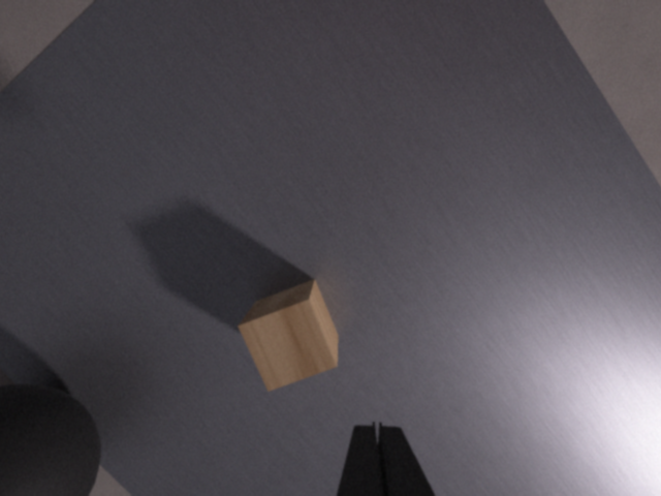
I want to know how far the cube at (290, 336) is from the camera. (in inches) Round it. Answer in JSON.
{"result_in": 5}
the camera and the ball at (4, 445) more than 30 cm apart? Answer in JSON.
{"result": false}
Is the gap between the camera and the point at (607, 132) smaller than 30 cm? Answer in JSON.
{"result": true}
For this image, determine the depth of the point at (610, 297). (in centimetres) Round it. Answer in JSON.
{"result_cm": 16}
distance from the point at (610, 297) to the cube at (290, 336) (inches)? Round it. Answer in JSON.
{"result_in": 6}
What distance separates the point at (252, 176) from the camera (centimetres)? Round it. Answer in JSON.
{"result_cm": 15}
